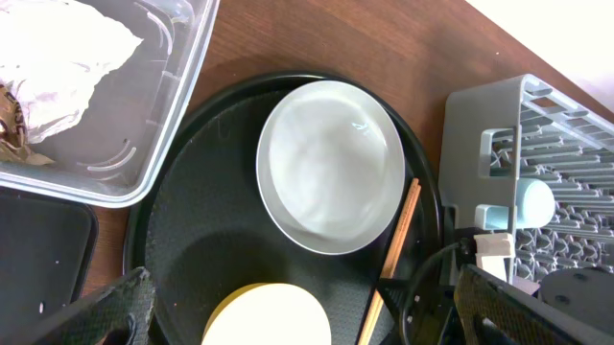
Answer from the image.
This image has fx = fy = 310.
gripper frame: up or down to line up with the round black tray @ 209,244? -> Down.
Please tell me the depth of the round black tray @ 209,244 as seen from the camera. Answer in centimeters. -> 29.2 cm.
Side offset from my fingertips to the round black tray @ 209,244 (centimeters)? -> Left by 9.2 cm.
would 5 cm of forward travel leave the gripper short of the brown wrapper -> Yes.
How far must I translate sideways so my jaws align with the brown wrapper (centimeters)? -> Left by 19.0 cm.
